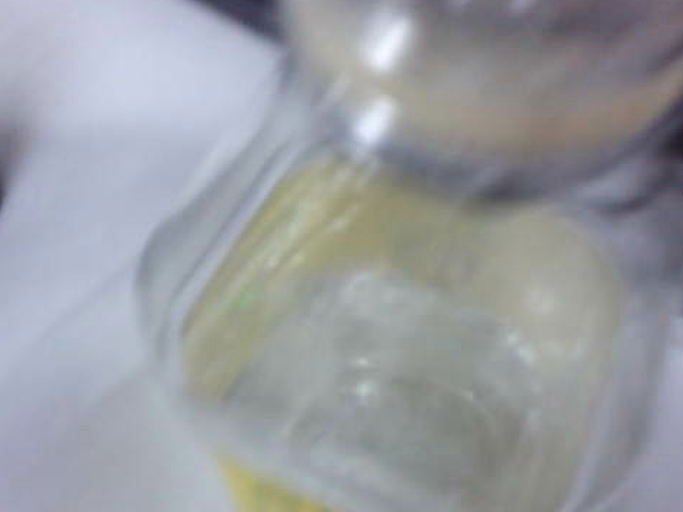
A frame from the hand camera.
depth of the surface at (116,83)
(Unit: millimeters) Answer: 278 mm.
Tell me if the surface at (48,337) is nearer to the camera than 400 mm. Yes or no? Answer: Yes.
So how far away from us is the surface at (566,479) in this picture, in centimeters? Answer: 18.9 cm.
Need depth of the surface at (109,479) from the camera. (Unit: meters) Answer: 0.186 m.
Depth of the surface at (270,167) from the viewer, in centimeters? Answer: 25.4 cm.
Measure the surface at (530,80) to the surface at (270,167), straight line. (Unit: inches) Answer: 4.0 in.
